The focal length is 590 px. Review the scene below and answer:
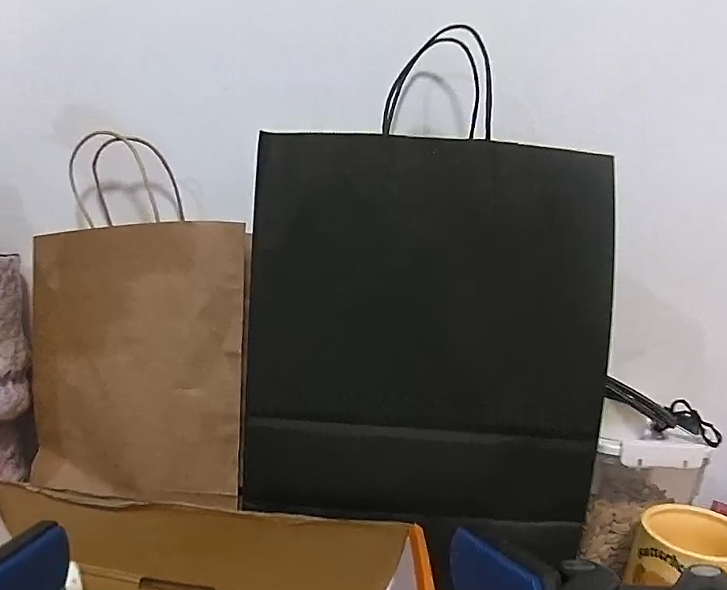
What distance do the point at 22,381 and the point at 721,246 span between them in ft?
2.20

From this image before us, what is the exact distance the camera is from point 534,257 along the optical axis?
387mm

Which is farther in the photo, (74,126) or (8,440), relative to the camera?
(74,126)

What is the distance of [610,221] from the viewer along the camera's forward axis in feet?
1.25

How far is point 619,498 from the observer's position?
1.319ft

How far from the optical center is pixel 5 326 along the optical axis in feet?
1.44

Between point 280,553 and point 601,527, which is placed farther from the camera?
point 601,527

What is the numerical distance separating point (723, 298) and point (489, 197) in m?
0.30

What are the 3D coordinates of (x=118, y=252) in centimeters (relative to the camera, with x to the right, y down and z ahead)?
(-19.9, -3.9, 45.3)

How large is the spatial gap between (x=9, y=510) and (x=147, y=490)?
0.12 meters

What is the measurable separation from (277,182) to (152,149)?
0.18m

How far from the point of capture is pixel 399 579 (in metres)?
0.34

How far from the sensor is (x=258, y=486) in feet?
1.30

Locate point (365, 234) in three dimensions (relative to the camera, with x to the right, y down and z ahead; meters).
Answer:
(0.002, -0.041, 0.394)

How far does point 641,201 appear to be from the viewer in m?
0.50

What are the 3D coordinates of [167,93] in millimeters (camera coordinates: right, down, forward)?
(-171, -191, 499)

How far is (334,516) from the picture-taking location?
0.40 meters

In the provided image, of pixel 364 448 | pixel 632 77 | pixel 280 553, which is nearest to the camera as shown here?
pixel 280 553

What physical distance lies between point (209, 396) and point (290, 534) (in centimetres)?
13.2

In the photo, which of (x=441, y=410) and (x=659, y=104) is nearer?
(x=441, y=410)

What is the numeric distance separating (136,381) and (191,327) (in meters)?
0.06

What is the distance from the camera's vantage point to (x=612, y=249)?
0.38 m

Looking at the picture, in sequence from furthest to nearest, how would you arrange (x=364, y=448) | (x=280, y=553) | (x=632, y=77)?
(x=632, y=77)
(x=364, y=448)
(x=280, y=553)
